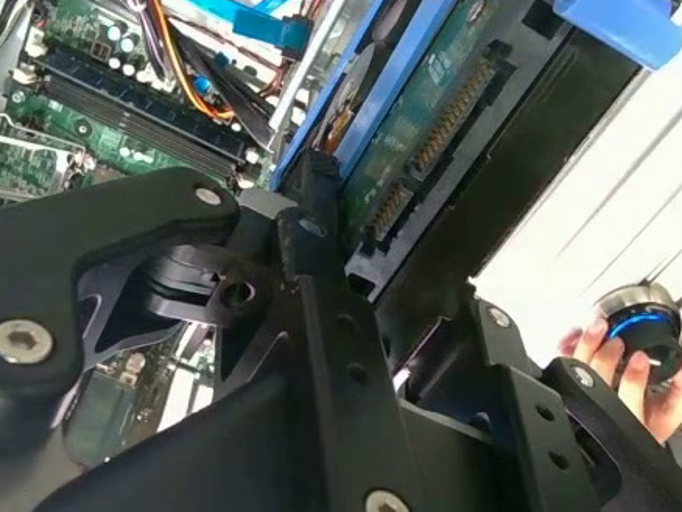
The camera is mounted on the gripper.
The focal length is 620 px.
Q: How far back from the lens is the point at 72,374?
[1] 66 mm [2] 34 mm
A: 1
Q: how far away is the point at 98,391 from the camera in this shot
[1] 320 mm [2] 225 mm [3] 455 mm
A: 3
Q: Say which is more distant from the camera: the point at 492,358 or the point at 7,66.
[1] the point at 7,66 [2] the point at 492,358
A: 1
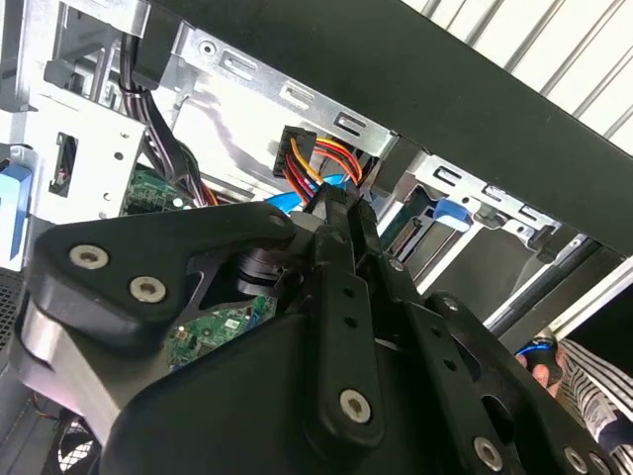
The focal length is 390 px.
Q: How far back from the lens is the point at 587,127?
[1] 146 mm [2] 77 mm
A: 1
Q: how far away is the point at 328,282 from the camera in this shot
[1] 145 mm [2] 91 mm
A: 2
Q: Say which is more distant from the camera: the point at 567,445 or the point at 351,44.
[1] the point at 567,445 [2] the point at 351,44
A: 2
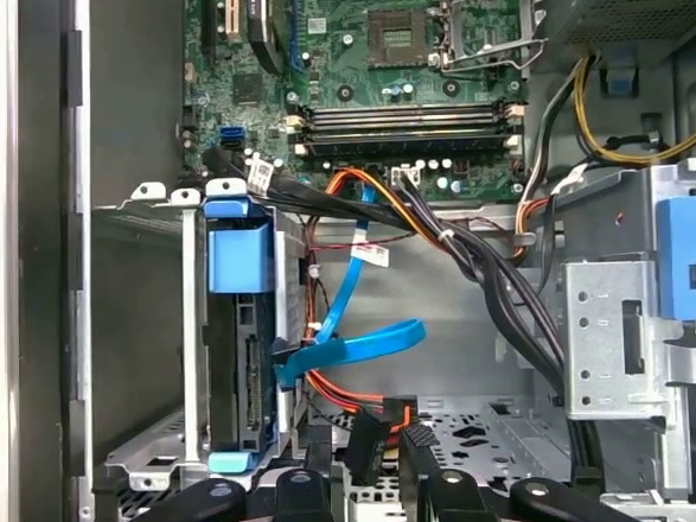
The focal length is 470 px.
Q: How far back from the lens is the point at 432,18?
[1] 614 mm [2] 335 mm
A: 2
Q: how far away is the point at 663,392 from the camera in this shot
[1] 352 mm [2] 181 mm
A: 2
